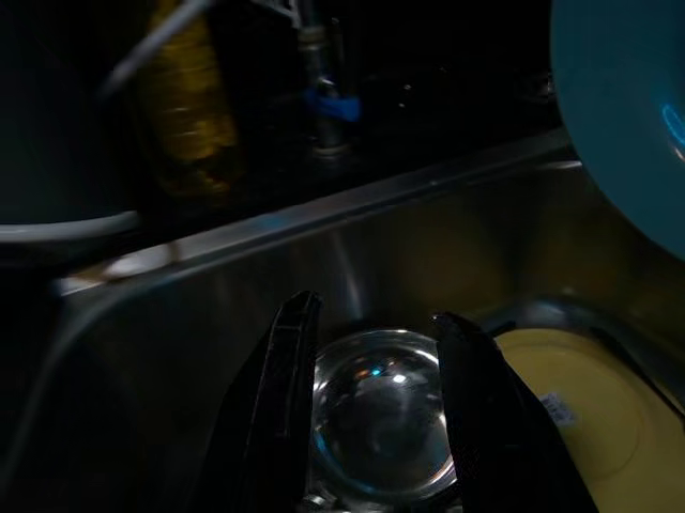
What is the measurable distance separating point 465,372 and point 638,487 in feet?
1.165

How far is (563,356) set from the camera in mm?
427

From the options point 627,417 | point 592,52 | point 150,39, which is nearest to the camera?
point 592,52

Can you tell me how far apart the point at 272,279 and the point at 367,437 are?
0.156m

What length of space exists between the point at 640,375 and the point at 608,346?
0.119ft

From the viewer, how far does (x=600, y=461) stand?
13.82 inches

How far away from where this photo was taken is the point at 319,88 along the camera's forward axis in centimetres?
36.7

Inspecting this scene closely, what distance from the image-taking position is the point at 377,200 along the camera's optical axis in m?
0.378

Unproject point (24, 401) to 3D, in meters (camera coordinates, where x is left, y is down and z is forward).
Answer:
(0.179, 0.084, 0.241)

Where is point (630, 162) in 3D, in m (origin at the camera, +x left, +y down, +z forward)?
(-0.149, -0.046, 0.228)

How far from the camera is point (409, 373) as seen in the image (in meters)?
0.395

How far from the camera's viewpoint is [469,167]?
396 mm

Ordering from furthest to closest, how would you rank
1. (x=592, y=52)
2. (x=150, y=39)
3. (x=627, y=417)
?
(x=627, y=417) → (x=150, y=39) → (x=592, y=52)

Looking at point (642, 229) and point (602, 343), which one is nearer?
point (642, 229)

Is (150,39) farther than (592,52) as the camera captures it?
Yes

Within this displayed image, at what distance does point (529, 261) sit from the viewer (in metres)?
0.441

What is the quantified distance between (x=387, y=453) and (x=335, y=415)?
0.054m

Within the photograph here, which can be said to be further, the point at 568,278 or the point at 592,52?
the point at 568,278

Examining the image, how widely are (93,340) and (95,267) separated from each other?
0.185 ft

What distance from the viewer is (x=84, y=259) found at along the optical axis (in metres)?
0.323

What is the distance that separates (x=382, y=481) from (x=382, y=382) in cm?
8.4

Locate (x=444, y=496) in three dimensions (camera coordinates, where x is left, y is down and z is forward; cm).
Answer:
(-7.2, 17.9, 31.6)

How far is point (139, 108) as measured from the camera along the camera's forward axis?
0.356m
